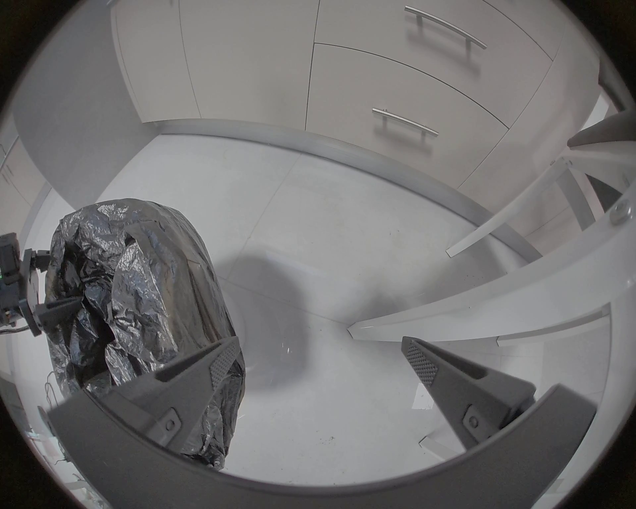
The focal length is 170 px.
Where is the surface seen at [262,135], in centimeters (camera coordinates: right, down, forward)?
(-19.0, -40.8, 50.0)

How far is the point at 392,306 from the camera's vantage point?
13.76 inches

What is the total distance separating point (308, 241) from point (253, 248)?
12.4 cm

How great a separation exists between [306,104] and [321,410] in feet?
2.17

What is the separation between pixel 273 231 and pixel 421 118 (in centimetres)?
42.8

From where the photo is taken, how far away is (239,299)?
32.0 cm

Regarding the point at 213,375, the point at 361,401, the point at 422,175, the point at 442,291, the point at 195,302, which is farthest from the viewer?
the point at 422,175

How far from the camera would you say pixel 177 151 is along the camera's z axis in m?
0.49

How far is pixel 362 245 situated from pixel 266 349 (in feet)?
1.01

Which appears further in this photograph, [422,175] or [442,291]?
[422,175]

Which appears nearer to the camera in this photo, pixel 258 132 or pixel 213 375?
pixel 213 375

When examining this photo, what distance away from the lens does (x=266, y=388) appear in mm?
258

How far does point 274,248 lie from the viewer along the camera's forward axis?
14.73 inches

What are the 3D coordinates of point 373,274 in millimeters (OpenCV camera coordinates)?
(124, 44, 376)

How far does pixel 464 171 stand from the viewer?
0.34m

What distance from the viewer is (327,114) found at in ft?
1.14

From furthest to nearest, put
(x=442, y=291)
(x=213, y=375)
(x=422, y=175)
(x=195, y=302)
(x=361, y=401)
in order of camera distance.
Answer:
(x=422, y=175), (x=442, y=291), (x=361, y=401), (x=195, y=302), (x=213, y=375)

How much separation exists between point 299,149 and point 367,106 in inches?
11.16

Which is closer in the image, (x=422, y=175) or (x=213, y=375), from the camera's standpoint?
(x=213, y=375)

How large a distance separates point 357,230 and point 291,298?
230 millimetres

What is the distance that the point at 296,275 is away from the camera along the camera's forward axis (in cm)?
35.5

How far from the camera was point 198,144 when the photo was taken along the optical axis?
51.2 cm

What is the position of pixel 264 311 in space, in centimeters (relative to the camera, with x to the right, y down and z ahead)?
(-10.4, 11.1, 31.7)
